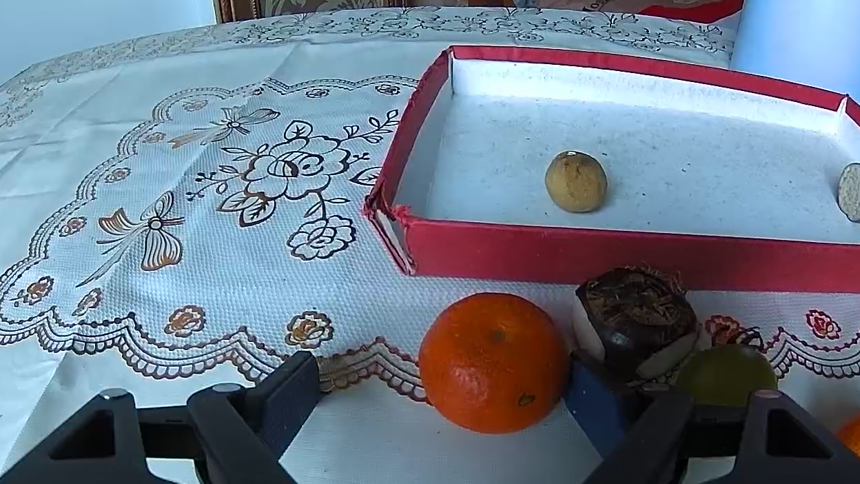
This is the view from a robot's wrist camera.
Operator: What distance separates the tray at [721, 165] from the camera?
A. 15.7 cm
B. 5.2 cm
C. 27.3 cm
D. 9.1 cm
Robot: C
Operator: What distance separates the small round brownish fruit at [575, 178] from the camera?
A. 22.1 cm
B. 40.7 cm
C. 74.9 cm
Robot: A
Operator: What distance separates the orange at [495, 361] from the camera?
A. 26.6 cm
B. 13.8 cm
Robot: B
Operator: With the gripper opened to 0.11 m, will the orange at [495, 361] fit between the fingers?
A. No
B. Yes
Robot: B
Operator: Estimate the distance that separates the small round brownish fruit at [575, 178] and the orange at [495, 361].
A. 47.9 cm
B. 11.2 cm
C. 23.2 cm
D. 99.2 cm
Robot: B
